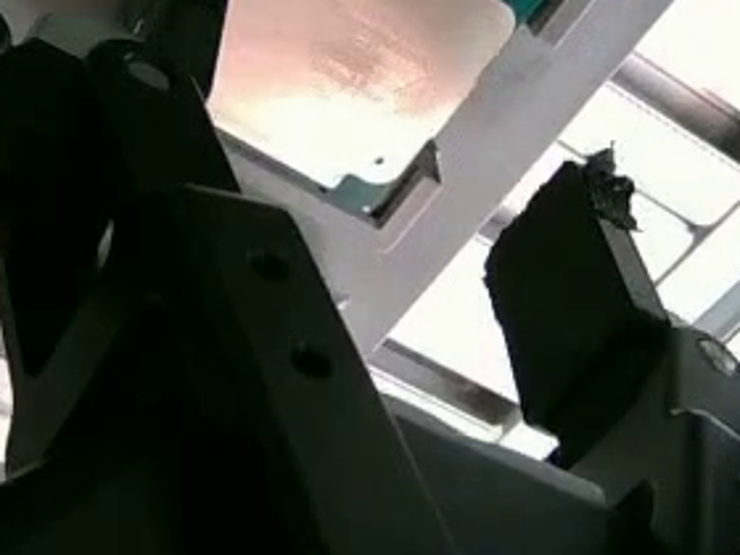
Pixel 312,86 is 19 millimetres above the work surface.
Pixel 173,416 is 110 millimetres above the work surface.
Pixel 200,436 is 112 millimetres above the work surface.
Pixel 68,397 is 95 millimetres above the work surface.
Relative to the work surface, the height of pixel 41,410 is 94 millimetres.
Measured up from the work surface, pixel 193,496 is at 118 millimetres.
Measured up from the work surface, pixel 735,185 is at 0 millimetres.
